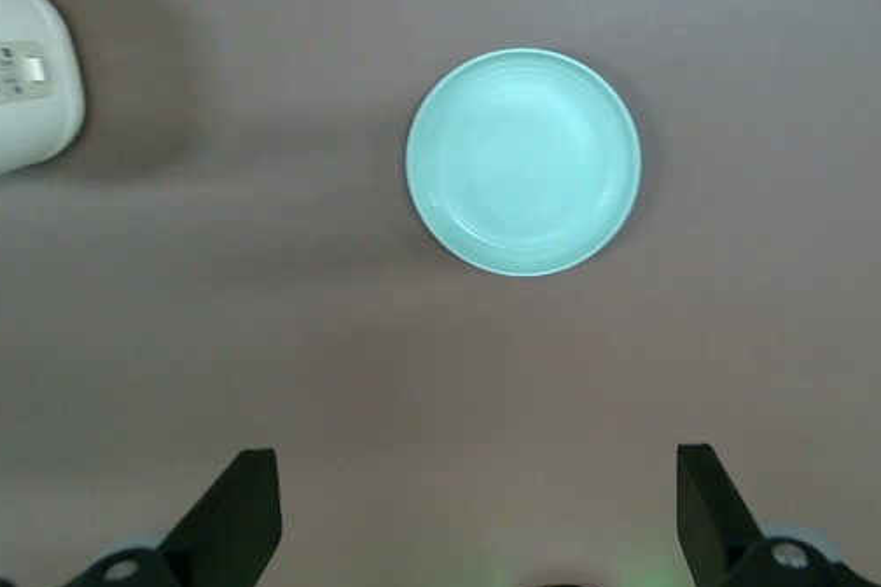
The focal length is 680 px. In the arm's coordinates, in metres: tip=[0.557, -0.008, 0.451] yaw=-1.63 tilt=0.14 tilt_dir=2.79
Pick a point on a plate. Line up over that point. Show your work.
Plate: at (525, 140)
Spot straight below the gripper: (538, 133)
Offset right in the picture ≈ -0.012 m
Offset up in the picture ≈ -0.007 m
Picture right, in the arm's axes = (cos(yaw), sin(yaw)) = (cos(-1.63), sin(-1.63)) = (-0.059, -0.998)
Picture up, in the arm's axes = (-sin(yaw), cos(yaw)) = (0.998, -0.059)
Move = offset right × picture right + offset up × picture up = -0.012 × (-0.059, -0.998) + (-0.007) × (0.998, -0.059) = (-0.006, 0.012) m
New position = tip + move = (0.557, -0.008) + (-0.006, 0.012) = (0.551, 0.004) m
Distance to move = √((-0.006)² + 0.012²) = 0.013 m
Lined up before the move (within 0.02 m)? 0.013 < 0.02, so yes
